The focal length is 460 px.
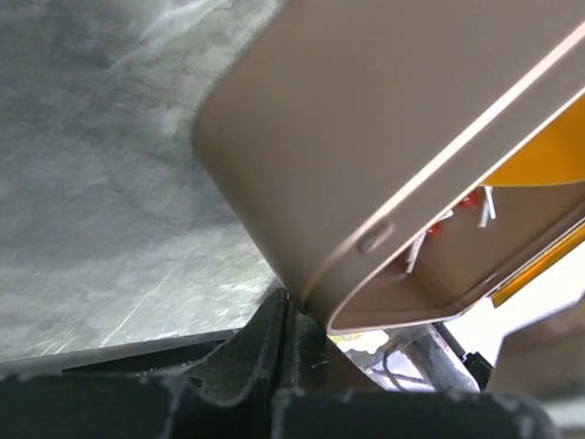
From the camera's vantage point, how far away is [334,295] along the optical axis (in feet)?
0.311

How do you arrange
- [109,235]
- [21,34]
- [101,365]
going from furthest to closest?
1. [101,365]
2. [109,235]
3. [21,34]

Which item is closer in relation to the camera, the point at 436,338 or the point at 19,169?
the point at 19,169

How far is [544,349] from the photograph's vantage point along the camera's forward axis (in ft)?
0.311

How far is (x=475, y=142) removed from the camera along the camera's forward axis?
8.0cm

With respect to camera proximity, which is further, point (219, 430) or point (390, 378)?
point (390, 378)

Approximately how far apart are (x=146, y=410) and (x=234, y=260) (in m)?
0.154

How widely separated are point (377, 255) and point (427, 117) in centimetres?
2.7

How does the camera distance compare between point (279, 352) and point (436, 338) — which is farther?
point (436, 338)

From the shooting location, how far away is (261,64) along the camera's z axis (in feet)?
0.336

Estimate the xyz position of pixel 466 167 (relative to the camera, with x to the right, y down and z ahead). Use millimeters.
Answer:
(31, -9, 81)

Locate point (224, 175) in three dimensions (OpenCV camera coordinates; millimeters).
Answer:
(-16, -10, 110)

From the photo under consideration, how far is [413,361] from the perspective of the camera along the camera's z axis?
599 millimetres

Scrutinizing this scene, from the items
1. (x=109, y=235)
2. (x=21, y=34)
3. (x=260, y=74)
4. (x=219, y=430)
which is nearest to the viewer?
(x=219, y=430)

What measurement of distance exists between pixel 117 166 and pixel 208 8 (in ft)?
0.143

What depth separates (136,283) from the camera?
159 mm

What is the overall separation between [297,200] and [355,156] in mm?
15

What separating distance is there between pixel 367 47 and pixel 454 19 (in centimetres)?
1.6

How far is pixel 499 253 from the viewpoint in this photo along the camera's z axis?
9.44 inches

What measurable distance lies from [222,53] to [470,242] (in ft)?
0.615

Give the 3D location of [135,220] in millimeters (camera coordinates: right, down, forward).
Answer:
(-45, 0, 133)

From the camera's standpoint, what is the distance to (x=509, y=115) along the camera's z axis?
0.078 metres

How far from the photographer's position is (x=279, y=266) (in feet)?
0.343
